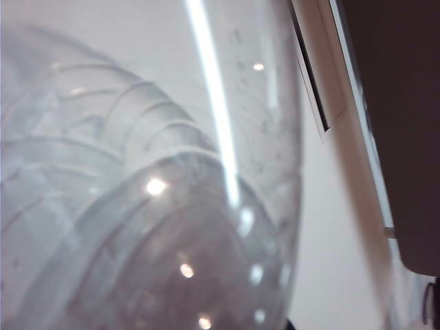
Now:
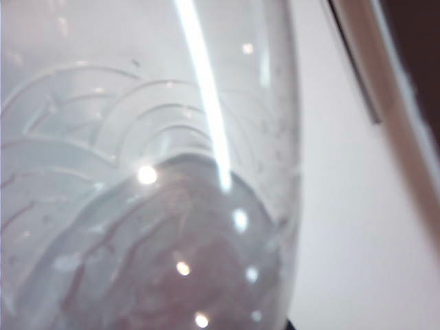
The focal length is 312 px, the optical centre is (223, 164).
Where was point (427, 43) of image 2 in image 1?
[379, 58]
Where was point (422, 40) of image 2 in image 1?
[374, 56]
